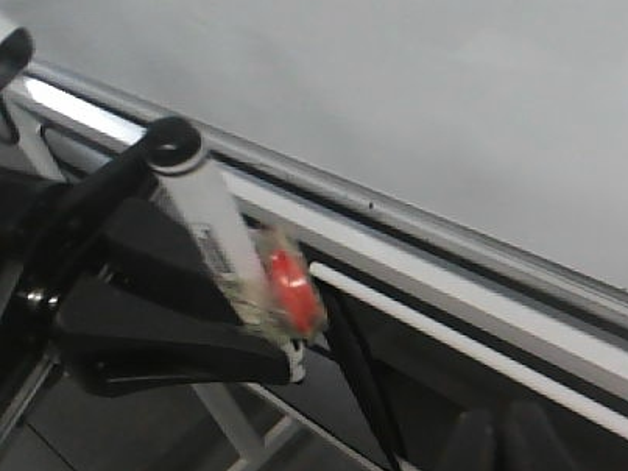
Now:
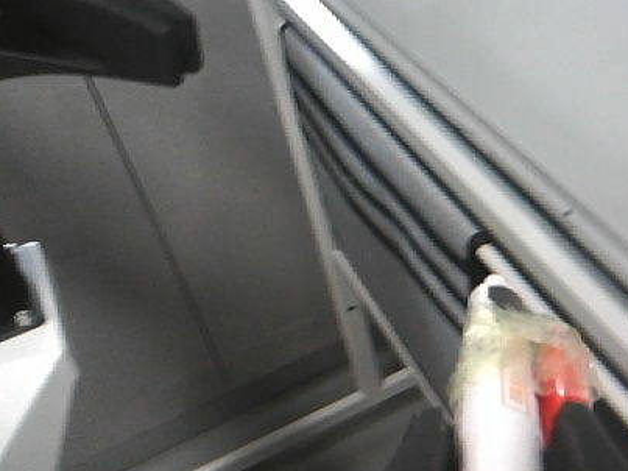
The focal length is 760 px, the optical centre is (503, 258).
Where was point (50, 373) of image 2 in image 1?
out of view
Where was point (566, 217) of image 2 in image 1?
[370, 209]
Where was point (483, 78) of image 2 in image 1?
[260, 113]
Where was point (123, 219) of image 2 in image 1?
out of view
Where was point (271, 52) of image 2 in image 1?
[37, 156]
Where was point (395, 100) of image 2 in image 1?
hidden
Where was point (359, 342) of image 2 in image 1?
[226, 409]
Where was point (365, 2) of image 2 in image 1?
[124, 76]
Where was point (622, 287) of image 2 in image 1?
[437, 252]
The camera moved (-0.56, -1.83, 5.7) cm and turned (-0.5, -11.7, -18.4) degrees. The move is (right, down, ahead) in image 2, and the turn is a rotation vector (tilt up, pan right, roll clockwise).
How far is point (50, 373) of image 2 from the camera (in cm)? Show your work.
Same point in image 1: out of view, so can't triangulate
Depth by eye ~ 43.5 cm
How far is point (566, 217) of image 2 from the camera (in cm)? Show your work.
Same point in image 1: (370, 209)
Lens distortion: small
Without the rotation = (370, 209) rotated by (0.5, 11.7, 18.4) degrees = (547, 189)
Shift in y = 189 - 217 = -28 px
Pixels from centre = 189 - 258 = -69 px
Depth = (focal length * move down - pixels from centre * move ahead) / shift = (760 * (-1.83) - (-69) * 5.7) / (-28) = (-1390.8 - (-393.3)) / (-28) = -997.5 / (-28) = 35.6 cm
